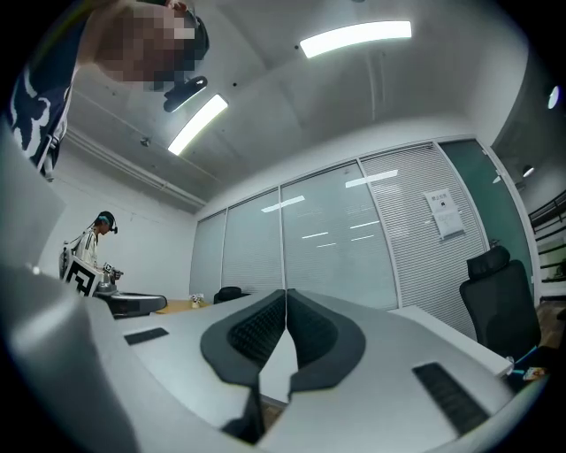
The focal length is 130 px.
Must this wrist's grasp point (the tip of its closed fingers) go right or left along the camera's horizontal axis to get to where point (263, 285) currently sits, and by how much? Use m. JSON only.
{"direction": "left", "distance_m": 0.262}

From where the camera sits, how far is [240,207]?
7.143 feet

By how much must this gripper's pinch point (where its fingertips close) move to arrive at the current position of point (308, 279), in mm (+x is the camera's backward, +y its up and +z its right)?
(-1197, -496, 229)

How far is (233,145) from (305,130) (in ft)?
4.838

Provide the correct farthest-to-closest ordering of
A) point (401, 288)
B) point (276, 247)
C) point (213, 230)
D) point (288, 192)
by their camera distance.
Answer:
point (213, 230) → point (288, 192) → point (276, 247) → point (401, 288)

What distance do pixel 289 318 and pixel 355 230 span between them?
132.5cm

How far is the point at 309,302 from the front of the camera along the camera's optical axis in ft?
0.276

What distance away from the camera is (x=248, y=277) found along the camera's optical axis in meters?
1.657

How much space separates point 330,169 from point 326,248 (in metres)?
0.995

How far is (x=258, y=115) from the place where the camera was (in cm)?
196.4

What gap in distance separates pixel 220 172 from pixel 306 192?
8.098 feet

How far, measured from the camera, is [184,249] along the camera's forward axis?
2397 mm

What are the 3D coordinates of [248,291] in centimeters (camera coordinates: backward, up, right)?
(-158.9, -85.3, -49.4)

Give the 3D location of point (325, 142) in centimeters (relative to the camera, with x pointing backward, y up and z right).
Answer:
(-176.9, 123.1, 58.7)

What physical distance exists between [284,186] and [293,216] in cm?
51.2

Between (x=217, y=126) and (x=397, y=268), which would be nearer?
(x=397, y=268)

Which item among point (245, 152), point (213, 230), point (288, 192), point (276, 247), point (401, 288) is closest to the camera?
point (401, 288)

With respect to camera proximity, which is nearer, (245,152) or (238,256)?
(238,256)

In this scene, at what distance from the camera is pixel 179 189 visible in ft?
7.375

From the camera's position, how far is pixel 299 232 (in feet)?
4.990

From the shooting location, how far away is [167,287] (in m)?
1.853

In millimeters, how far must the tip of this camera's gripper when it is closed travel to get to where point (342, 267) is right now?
1256

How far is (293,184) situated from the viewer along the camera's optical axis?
179.2cm

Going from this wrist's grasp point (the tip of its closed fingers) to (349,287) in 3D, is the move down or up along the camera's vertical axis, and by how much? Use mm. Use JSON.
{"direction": "down", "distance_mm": 520}

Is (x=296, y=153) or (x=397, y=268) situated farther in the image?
(x=296, y=153)

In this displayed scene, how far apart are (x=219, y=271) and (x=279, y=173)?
1799 millimetres

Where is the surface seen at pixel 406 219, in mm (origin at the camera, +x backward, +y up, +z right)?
(-1019, 53, 1137)
